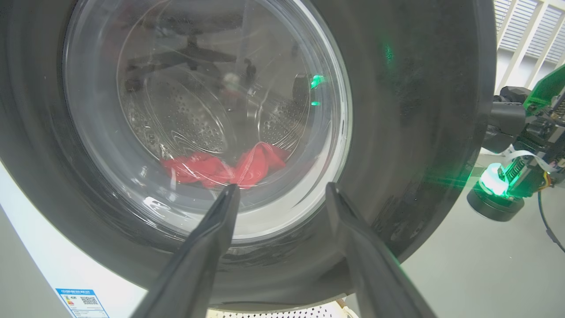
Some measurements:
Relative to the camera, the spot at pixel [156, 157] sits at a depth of 13.8 inches.
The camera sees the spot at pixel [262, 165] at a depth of 15.0 inches.
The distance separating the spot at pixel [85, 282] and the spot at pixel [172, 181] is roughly 10.1 inches.
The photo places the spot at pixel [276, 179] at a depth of 14.3 inches.
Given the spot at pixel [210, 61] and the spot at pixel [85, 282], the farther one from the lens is the spot at pixel [85, 282].
